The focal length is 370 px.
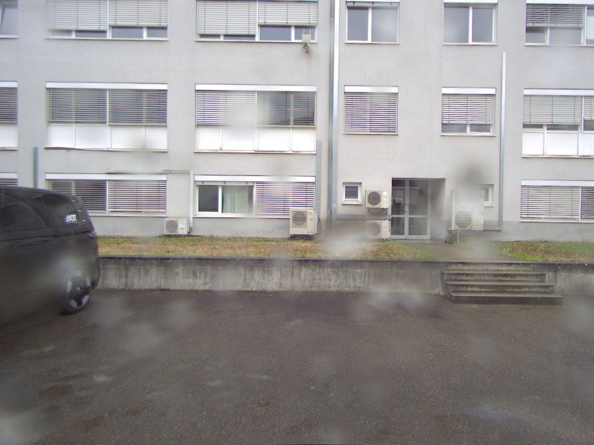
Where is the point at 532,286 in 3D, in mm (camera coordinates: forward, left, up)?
(6731, -4503, -1181)

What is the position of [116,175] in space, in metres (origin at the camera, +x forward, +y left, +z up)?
(13.26, 6.32, 1.60)

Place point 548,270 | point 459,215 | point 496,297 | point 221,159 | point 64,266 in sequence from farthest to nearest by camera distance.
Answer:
1. point 221,159
2. point 459,215
3. point 548,270
4. point 496,297
5. point 64,266

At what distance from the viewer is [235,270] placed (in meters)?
7.53

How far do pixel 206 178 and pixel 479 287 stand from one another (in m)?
9.60

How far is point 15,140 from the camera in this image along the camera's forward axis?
44.0ft

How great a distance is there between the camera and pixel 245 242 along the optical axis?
1042 cm

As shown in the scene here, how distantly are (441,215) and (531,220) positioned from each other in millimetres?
3170

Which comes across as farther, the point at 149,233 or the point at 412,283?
the point at 149,233

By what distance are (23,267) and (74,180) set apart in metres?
13.0

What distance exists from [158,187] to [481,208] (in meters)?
11.4

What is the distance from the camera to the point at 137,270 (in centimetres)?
765

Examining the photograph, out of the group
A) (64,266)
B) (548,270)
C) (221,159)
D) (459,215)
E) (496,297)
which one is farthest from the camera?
(221,159)

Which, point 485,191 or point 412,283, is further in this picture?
point 485,191

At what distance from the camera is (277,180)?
42.7ft

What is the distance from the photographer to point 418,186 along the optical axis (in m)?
16.1

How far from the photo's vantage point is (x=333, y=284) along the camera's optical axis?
7.45 m

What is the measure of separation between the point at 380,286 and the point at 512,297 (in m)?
2.43

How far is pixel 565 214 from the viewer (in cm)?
1261

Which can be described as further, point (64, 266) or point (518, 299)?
point (518, 299)

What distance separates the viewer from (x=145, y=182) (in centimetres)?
1328

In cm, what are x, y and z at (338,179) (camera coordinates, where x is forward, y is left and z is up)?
(1283, -146, 146)

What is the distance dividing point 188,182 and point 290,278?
23.2 ft
